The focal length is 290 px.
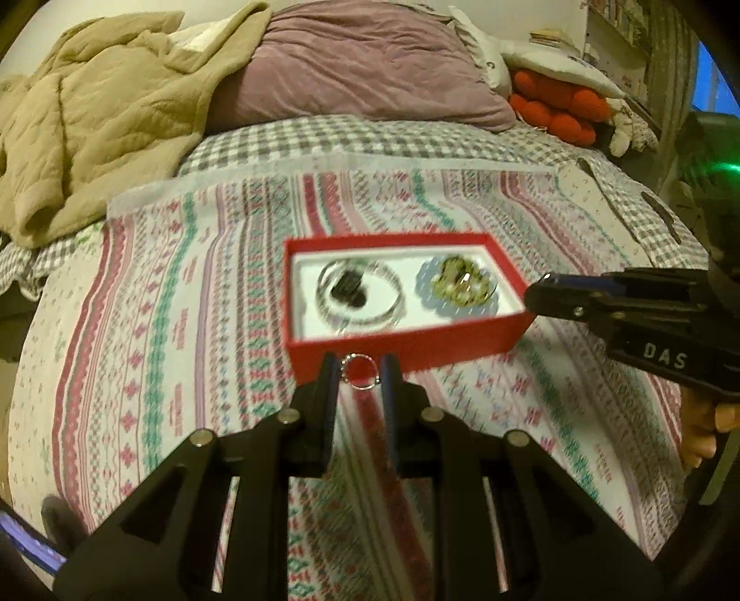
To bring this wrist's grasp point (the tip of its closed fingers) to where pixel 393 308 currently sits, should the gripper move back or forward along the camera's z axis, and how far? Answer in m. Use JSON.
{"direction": "forward", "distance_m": 0.061}

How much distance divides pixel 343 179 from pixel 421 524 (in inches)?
14.47

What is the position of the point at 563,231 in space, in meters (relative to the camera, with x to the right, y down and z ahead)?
(0.307, -0.089, 0.339)

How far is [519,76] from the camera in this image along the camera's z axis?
0.644 m

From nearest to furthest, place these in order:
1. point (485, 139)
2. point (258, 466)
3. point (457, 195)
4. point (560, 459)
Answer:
point (258, 466)
point (560, 459)
point (457, 195)
point (485, 139)

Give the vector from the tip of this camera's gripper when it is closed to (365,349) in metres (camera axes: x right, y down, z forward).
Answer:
(0.004, -0.001, 0.032)

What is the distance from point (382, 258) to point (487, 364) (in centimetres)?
12.1

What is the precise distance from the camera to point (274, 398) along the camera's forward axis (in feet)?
0.580

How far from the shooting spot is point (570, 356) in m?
0.205

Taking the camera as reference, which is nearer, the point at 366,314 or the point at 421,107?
the point at 366,314

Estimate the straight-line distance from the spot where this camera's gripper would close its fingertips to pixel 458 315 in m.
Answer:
0.092

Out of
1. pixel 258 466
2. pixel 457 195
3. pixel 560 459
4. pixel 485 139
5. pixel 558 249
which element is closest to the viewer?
pixel 258 466

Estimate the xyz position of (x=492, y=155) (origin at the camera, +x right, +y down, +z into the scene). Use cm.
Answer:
(25.0, -25.5, 44.6)

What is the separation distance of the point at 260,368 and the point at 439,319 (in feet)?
0.430

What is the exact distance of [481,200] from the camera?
378 millimetres

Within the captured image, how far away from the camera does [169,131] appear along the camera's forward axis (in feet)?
1.279

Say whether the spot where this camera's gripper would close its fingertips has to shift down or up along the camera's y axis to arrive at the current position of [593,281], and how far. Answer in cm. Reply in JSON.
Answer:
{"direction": "up", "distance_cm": 4.0}

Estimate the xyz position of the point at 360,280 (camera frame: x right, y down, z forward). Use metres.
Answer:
(0.001, -0.007, 0.192)

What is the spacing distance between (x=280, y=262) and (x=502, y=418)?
0.234 metres

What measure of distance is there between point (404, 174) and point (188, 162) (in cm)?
32.9

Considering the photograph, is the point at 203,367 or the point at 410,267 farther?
the point at 410,267

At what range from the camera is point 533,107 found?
670 mm

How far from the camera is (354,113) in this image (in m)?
0.526

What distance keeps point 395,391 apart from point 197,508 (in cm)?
7.1

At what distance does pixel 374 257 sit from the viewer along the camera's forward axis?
22.3 centimetres

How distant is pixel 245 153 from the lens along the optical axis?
357 millimetres
